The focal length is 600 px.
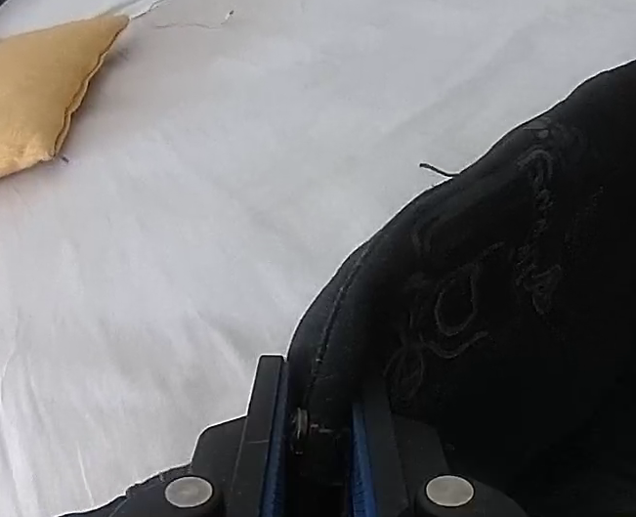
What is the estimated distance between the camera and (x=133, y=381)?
426mm

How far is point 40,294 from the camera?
540mm

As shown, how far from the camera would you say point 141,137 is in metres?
0.716

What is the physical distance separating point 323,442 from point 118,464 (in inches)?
12.41

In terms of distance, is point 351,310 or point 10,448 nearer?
point 351,310

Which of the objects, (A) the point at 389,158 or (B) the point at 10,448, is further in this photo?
(A) the point at 389,158

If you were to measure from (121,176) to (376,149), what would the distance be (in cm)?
29.8

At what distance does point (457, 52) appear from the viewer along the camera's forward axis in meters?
0.639

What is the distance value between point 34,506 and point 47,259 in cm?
28.9

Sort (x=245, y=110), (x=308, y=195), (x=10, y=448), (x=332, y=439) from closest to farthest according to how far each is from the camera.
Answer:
(x=332, y=439) → (x=10, y=448) → (x=308, y=195) → (x=245, y=110)

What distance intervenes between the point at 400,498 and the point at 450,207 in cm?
6.9

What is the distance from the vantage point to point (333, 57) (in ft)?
2.365

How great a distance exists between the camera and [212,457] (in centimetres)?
8.9

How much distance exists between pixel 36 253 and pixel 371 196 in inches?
14.26

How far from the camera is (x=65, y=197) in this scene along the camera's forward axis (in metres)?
0.665

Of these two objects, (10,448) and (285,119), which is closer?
(10,448)

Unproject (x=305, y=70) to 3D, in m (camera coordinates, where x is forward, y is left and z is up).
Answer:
(0.713, 0.015, 0.229)

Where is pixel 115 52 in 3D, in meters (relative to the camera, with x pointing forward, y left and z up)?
(1.010, 0.369, 0.372)

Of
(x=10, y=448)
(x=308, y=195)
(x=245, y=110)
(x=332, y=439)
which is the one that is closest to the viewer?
(x=332, y=439)

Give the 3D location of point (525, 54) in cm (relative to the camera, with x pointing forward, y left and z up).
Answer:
(59.4, -22.3, 21.7)

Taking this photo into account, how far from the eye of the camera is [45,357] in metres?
0.473

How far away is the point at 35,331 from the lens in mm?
501
